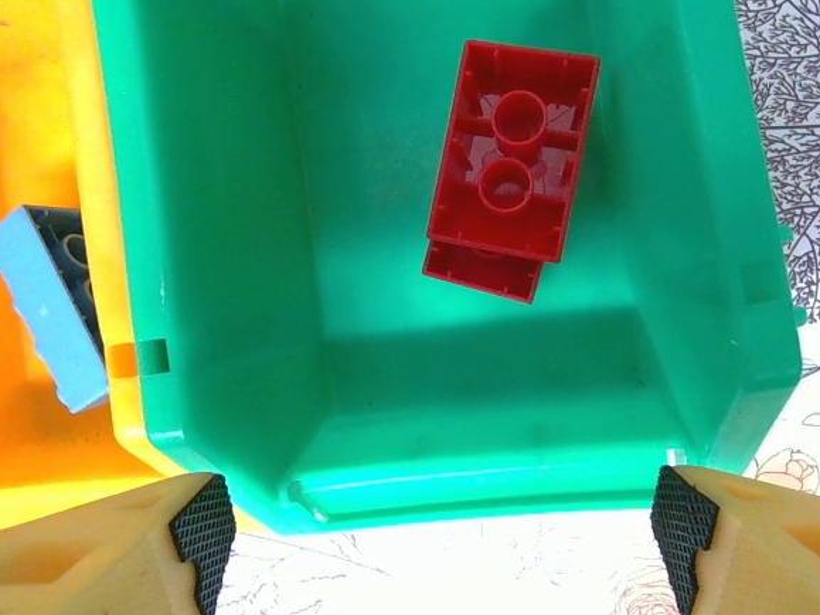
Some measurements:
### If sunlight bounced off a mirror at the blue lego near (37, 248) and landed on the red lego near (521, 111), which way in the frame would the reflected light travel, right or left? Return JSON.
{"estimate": "right"}

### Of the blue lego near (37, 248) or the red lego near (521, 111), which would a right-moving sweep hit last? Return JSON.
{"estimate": "the red lego"}

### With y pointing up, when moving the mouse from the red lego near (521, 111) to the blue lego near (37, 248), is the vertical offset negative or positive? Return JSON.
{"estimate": "negative"}

